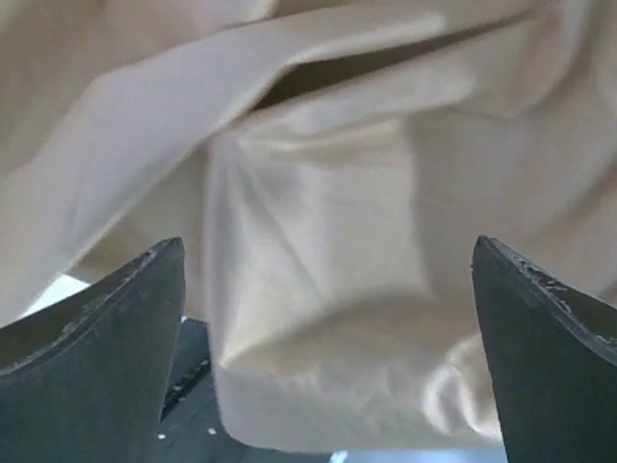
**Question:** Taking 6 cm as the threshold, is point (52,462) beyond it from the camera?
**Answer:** yes

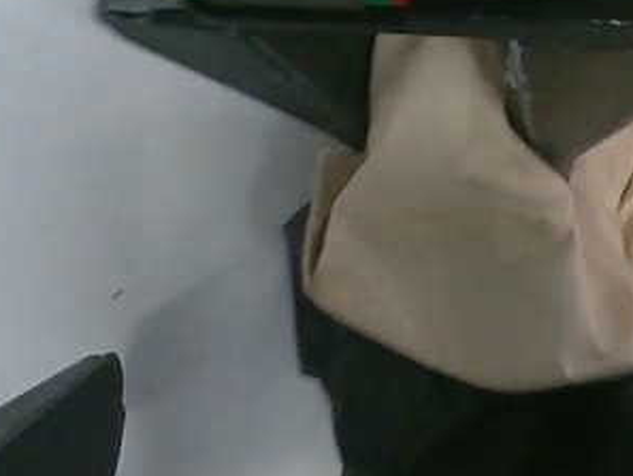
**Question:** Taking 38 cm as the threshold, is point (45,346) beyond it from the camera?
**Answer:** no

